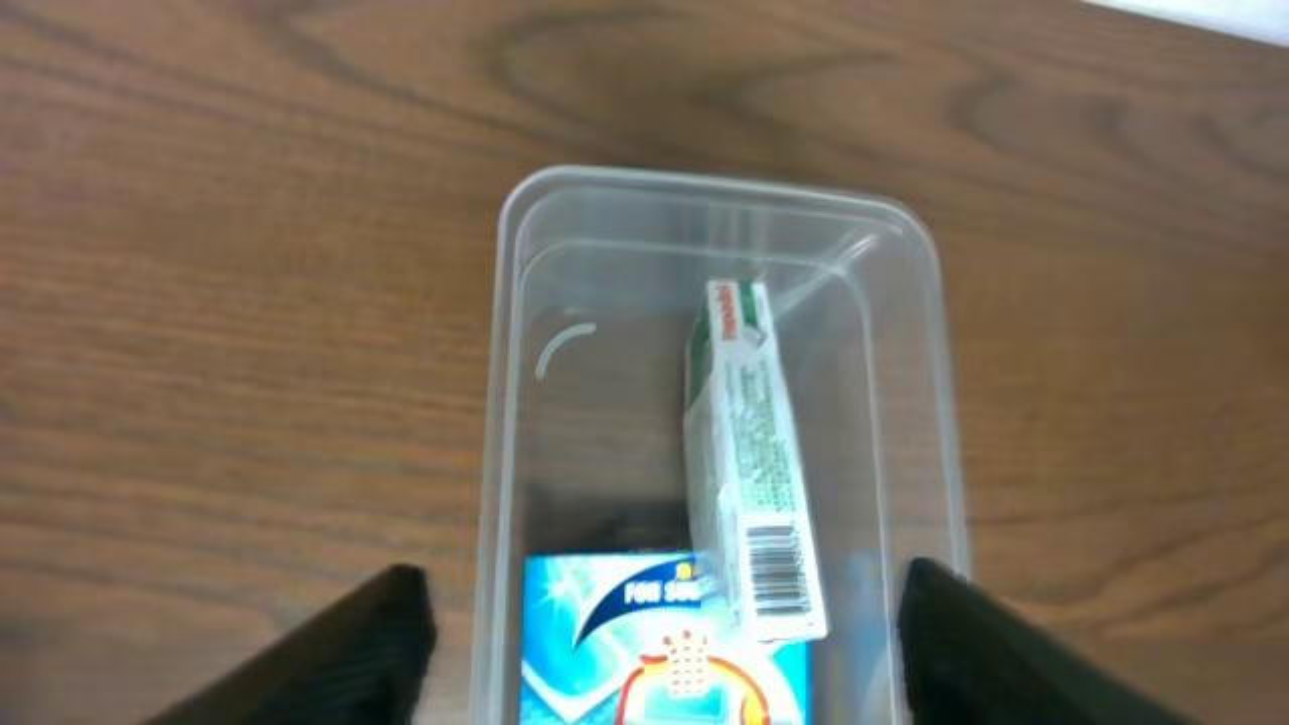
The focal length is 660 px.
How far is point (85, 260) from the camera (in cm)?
23.9
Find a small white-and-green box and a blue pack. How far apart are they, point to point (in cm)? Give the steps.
Small white-and-green box: pixel (750, 454), depth: about 20.4 cm
Blue pack: pixel (605, 635), depth: about 21.7 cm
Difference in the image plane: about 7.7 cm
Depth difference = 21.7 - 20.4 = 1.3 cm
Straight-line distance = sqrt(difference in the image plane^2 + depth difference^2) = sqrt(7.7^2 + 1.3^2) = 7.8 cm
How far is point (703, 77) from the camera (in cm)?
31.1
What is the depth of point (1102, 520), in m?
0.306
